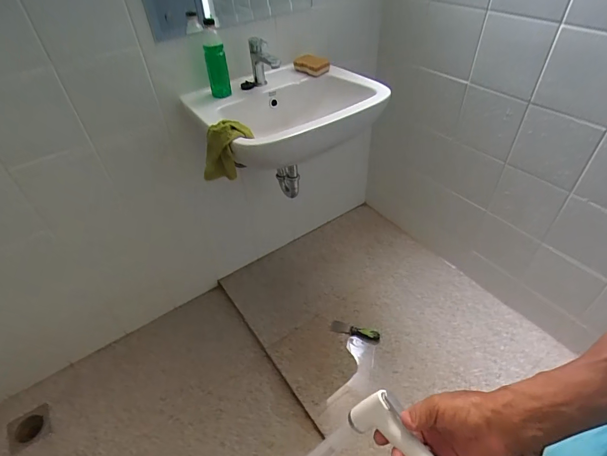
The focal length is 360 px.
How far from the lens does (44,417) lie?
1.199 metres

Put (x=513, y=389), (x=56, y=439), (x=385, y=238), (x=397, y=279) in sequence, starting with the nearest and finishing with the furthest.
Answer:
(x=513, y=389) → (x=56, y=439) → (x=397, y=279) → (x=385, y=238)

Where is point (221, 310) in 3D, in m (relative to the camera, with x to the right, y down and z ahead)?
(-0.333, 0.335, 1.447)

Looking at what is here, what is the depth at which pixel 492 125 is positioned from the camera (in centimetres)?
113.4

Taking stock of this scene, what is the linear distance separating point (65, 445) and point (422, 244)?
1.478m

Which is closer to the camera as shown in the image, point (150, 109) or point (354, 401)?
point (150, 109)

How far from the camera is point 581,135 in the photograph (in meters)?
0.939

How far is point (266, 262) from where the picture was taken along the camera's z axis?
1.593 m

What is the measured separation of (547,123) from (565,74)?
0.420 feet

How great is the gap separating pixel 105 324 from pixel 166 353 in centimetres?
26.5

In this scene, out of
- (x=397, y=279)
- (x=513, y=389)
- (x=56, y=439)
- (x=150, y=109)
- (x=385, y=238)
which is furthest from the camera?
(x=385, y=238)

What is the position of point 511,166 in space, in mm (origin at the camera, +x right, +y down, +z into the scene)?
(668, -197, 1148)

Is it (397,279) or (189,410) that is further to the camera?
(397,279)

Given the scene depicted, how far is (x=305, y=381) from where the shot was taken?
3.984 ft

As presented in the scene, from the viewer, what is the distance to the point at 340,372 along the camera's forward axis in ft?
4.044

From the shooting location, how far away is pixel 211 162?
0.824 meters

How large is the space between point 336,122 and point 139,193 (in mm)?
699

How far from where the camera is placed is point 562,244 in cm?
110.4

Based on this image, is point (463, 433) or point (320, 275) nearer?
point (463, 433)

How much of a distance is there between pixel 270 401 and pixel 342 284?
20.80 inches

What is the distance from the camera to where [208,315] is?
4.722ft

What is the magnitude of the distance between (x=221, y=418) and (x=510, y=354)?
1.004 metres

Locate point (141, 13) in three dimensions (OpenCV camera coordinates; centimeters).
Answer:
(-37.6, -49.7, 82.9)
